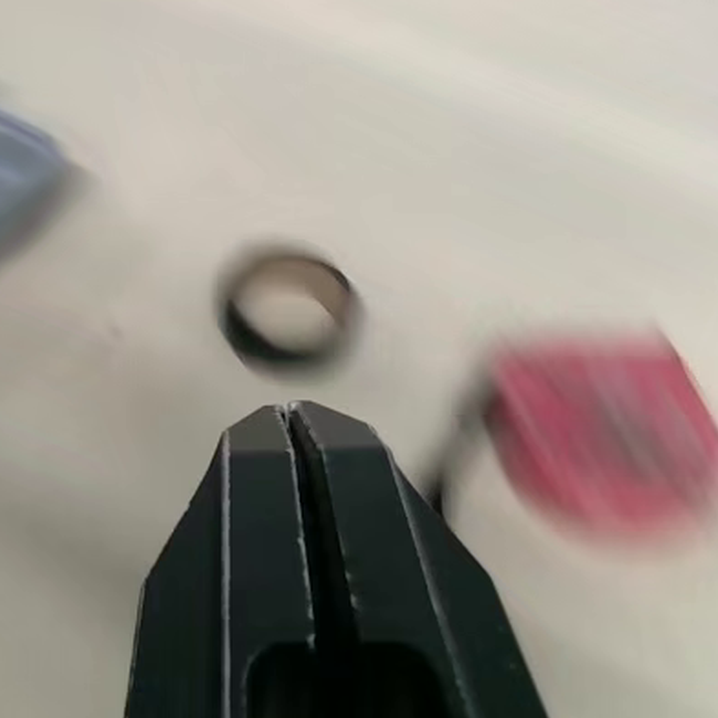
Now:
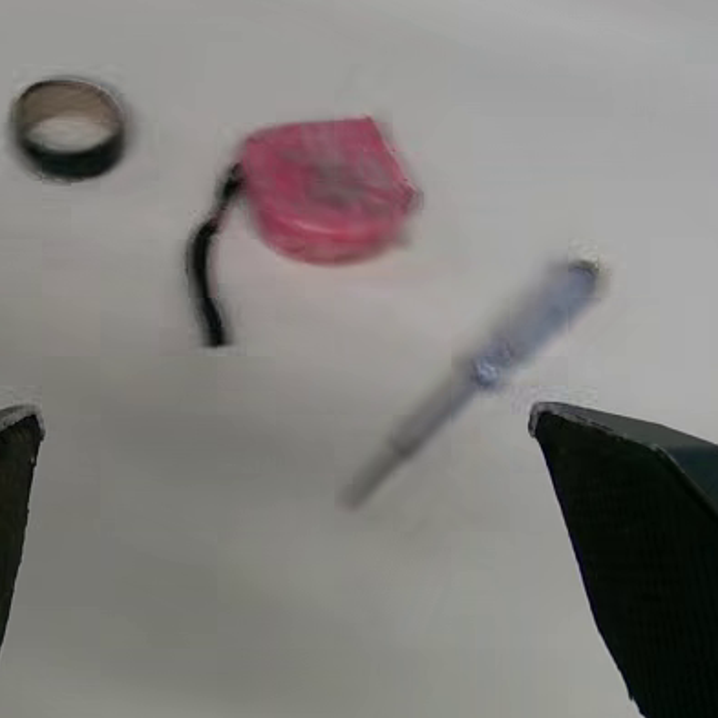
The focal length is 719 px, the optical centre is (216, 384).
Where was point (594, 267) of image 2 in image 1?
out of view
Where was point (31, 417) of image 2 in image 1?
on the gripper
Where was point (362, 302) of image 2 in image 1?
[655, 613]
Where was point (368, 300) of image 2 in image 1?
[662, 611]
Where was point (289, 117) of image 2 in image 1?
[554, 325]
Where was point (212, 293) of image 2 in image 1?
hidden
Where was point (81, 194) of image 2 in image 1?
[296, 398]
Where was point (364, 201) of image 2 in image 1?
[665, 469]
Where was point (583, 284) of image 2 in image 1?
out of view
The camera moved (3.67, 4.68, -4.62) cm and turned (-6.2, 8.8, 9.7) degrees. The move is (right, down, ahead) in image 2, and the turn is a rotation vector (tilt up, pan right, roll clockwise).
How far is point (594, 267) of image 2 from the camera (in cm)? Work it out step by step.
In image 1: out of view, so can't triangulate
Depth by eye: about 25.3 cm
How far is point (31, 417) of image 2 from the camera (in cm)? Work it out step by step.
In image 1: it moves with the camera, so can't triangulate
Depth by eye: about 10.0 cm
